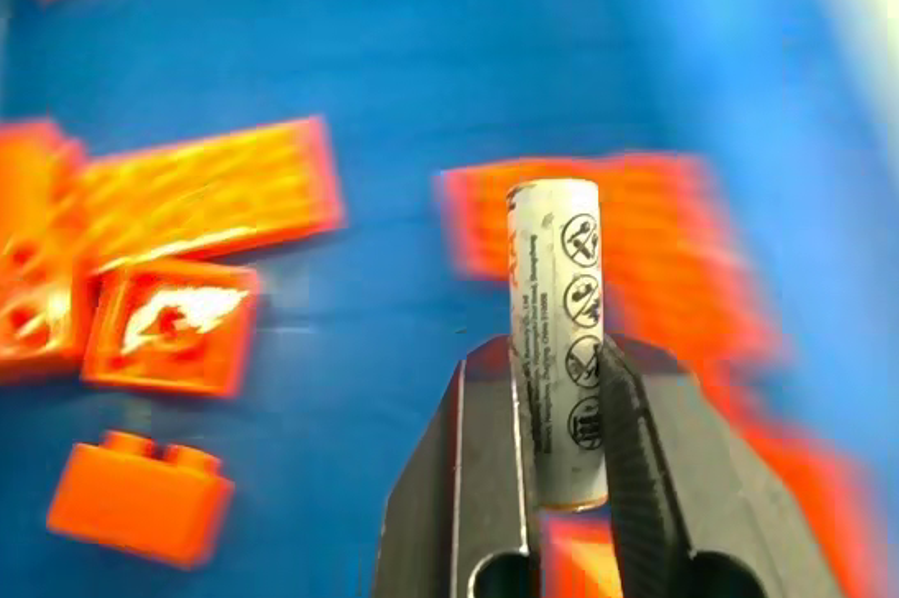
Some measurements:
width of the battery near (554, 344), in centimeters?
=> 1.3 centimeters.
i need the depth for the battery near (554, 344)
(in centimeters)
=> 9.3 centimeters.
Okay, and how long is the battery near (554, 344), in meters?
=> 0.048 meters.
